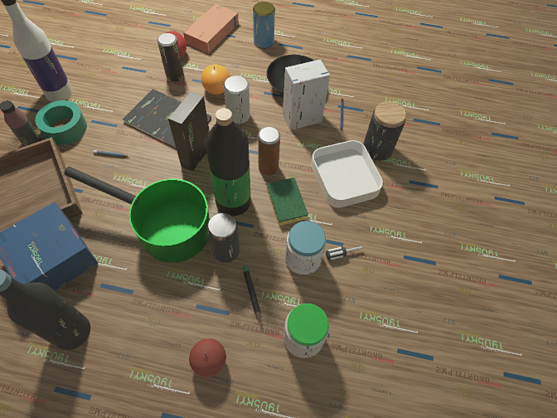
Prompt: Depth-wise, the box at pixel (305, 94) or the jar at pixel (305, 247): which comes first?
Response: jar

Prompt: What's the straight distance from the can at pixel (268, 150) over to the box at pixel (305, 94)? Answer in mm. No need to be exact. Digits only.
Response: 190

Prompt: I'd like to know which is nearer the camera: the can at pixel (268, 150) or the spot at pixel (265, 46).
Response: can at pixel (268, 150)

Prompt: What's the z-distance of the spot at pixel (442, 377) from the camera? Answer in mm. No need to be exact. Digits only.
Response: 883

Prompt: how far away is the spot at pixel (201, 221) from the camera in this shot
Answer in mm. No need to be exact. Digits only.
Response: 1043

